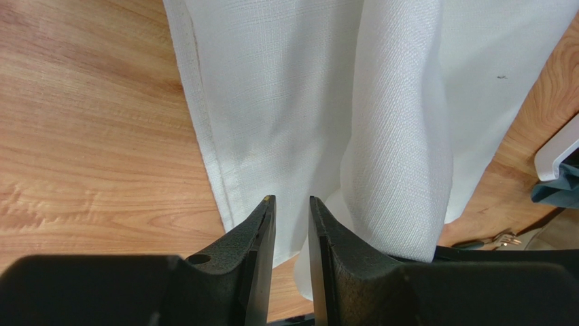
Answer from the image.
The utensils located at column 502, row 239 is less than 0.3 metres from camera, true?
No.
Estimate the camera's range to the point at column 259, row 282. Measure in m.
About 0.089 metres.
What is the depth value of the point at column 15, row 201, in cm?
About 12.9 centimetres.
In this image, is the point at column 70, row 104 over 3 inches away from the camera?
Yes.
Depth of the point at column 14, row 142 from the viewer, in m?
About 0.114 metres.
